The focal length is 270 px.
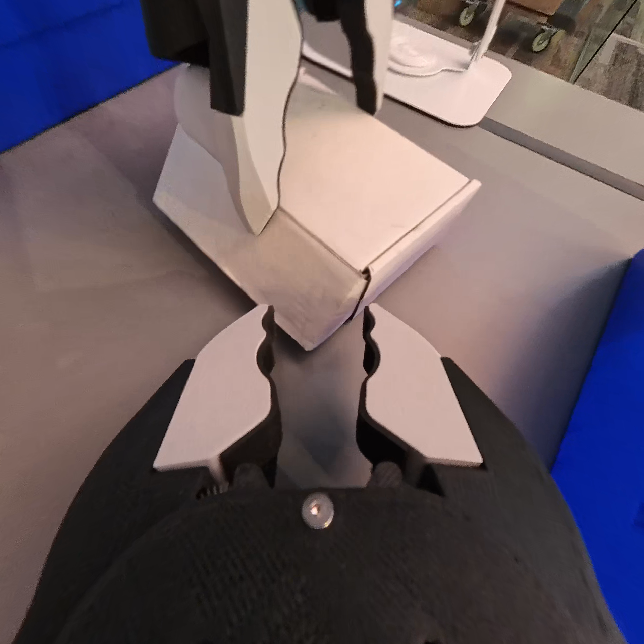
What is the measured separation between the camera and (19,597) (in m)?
0.112

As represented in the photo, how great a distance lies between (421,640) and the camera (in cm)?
3.7

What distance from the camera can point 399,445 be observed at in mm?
66

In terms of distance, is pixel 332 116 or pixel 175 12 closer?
pixel 175 12

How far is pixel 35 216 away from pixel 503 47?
3159mm

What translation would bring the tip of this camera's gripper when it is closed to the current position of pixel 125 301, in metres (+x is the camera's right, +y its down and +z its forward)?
(-0.123, -0.006, 0.025)

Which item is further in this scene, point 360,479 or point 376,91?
point 376,91

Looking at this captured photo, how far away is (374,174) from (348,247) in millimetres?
58

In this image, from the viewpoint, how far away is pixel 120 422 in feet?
0.467

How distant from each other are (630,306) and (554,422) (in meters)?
0.100

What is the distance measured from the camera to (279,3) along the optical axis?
0.295ft

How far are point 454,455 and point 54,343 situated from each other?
0.207 meters

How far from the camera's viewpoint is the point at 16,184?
200mm

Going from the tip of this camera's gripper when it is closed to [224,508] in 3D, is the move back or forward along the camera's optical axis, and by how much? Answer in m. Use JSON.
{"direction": "back", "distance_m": 0.095}

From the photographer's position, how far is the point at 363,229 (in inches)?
5.45

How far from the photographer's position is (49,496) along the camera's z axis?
12.6 cm

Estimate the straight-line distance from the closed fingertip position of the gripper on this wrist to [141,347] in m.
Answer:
0.108

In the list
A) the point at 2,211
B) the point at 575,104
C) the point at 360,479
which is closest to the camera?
the point at 360,479

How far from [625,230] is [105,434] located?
0.416 m

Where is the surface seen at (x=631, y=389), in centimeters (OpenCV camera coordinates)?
(15.6, 3.4, 13.6)

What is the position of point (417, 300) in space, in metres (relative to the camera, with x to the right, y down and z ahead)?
(0.067, -0.015, 0.190)

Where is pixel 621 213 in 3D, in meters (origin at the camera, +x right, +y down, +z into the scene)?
(0.274, -0.099, 0.248)

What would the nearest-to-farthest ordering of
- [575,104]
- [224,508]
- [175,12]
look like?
[224,508]
[175,12]
[575,104]

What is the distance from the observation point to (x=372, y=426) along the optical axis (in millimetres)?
70

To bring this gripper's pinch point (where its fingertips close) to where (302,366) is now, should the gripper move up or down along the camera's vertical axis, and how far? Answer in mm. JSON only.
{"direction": "down", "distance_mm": 34}
